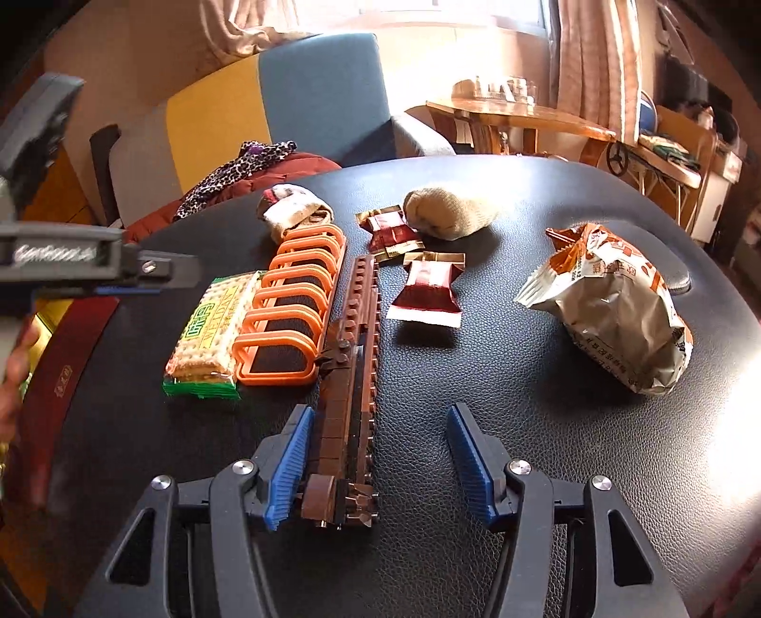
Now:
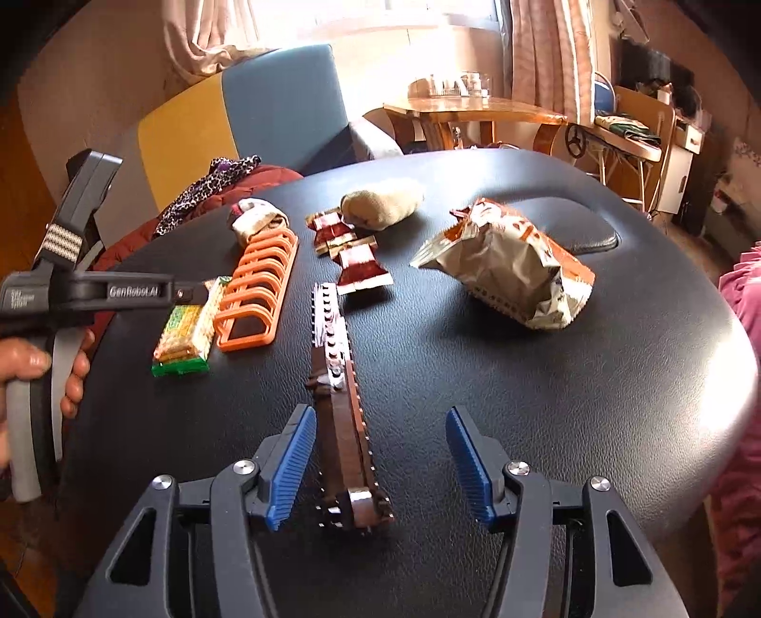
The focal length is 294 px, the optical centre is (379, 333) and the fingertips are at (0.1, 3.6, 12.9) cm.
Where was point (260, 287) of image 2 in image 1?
[300, 303]
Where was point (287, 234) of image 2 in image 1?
[334, 232]
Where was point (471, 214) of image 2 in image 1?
[586, 243]
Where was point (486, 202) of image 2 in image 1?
[602, 230]
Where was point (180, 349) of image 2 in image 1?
[201, 365]
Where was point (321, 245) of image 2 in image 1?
[379, 251]
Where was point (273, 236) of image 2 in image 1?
[316, 234]
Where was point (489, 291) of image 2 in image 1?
[602, 345]
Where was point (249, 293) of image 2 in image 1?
[285, 310]
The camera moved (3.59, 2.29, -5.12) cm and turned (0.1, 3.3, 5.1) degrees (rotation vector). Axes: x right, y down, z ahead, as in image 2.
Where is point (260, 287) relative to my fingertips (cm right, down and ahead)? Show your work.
Same point in image 1: (300, 303)
Lens distortion: too large to triangulate
Depth ≈ 21.8 cm
Right of the camera ≈ -9.5 cm
Down from the camera ≈ -3.7 cm
From the fingertips = (right, down, depth) - fingertips = (-9.5, -3.7, 21.8) - (0.1, 3.6, 12.9) = (-9.6, -7.3, 8.9) cm
Would closing now pinch that exact spot? no
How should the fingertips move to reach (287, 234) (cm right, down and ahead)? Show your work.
Same point in image 1: (334, 232)
Lens distortion: too large to triangulate
Depth ≈ 26.2 cm
Right of the camera ≈ -8.8 cm
Down from the camera ≈ -9.6 cm
From the fingertips = (right, down, depth) - fingertips = (-8.8, -9.6, 26.2) - (0.1, 3.6, 12.9) = (-8.9, -13.2, 13.3) cm
Would closing now pinch that exact spot? no
